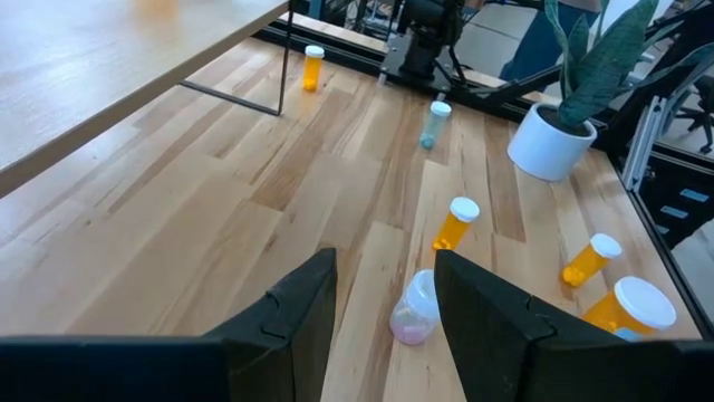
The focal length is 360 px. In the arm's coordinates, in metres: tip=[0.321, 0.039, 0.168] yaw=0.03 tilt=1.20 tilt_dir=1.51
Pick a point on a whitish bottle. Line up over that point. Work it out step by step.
Whitish bottle: pixel (415, 310)
Where the gripper would land: below the picture
Error right in the picture ≈ 0.061 m
Error up in the picture ≈ 0.075 m
Picture right, in the arm's axes = (cos(yaw), sin(yaw)) = (cos(0.03), sin(0.03)) = (1.000, 0.030)
Picture up, in the arm's axes = (-sin(yaw), cos(yaw)) = (-0.030, 1.000)
Move = error right * picture right + error up * picture up = 0.061 * (1.000, 0.030) + 0.075 * (-0.030, 1.000) = (0.059, 0.077) m
Goal = tip + move = (0.321, 0.039) + (0.059, 0.077) = (0.380, 0.116) m
Distance to move = sqrt(0.059^2 + 0.077^2) = 0.097 m
Lined up already (within 0.02 m)? 0.097 >= 0.02, so no
